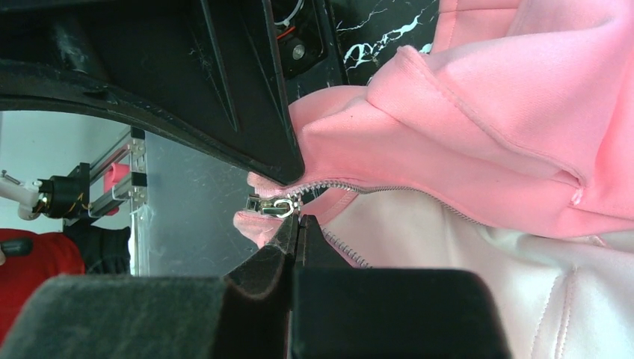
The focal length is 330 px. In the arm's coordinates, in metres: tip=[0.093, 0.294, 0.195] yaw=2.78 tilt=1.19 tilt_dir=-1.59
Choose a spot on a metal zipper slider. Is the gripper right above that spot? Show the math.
Metal zipper slider: at (280, 207)
Spot straight below the gripper: (418, 229)
Offset right in the image ≈ -0.003 m
Offset up in the image ≈ 0.005 m
Image right, in the arm's axes = (cos(yaw), sin(yaw)) = (cos(2.78), sin(2.78)) = (-0.935, 0.354)
Image up, in the arm's axes = (-sin(yaw), cos(yaw)) = (-0.354, -0.935)
Move = offset right × image right + offset up × image up = -0.003 × (-0.935, 0.354) + 0.005 × (-0.354, -0.935) = (0.001, -0.006) m
Target = tip + move = (0.093, 0.294) + (0.001, -0.006) = (0.094, 0.288) m
Distance to move = √(0.001² + (-0.006)²) = 0.006 m
Lined up (within 0.02 m)? 0.006 < 0.02, so yes
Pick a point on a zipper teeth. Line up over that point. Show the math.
Zipper teeth: at (300, 191)
Spot straight below the gripper: (418, 229)
Offset right in the image ≈ 0.004 m
Offset up in the image ≈ 0.012 m
Image right, in the arm's axes = (cos(yaw), sin(yaw)) = (cos(2.78), sin(2.78)) = (-0.935, 0.354)
Image up, in the arm's axes = (-sin(yaw), cos(yaw)) = (-0.354, -0.935)
Move = offset right × image right + offset up × image up = 0.004 × (-0.935, 0.354) + 0.012 × (-0.354, -0.935) = (-0.008, -0.010) m
Target = tip + move = (0.093, 0.294) + (-0.008, -0.010) = (0.085, 0.284) m
Distance to move = √((-0.008)² + (-0.010)²) = 0.013 m
Lined up before moving (within 0.02 m)? 0.013 < 0.02, so yes
